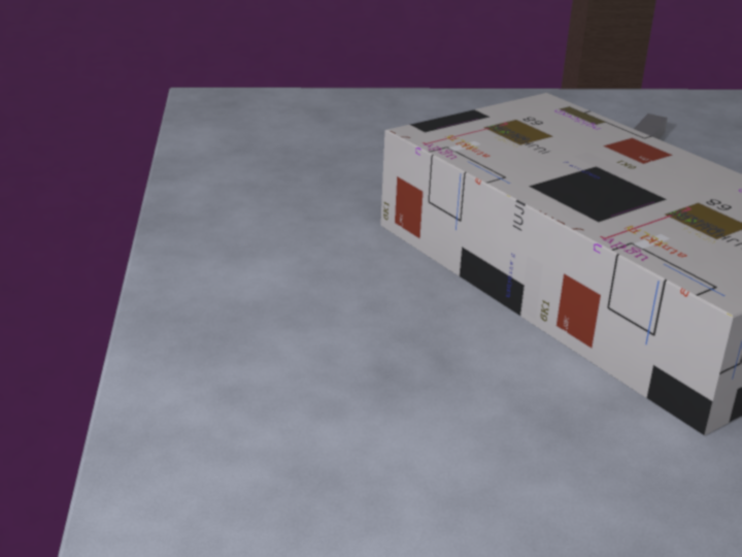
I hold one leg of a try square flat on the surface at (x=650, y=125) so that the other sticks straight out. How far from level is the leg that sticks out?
about 89°
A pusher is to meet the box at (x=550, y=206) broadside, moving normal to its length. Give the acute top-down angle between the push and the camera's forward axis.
about 54°
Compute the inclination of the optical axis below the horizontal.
about 29°
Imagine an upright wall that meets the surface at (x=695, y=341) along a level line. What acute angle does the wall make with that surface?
about 0°
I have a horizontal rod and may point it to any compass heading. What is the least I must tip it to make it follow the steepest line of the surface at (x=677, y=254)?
about 0°
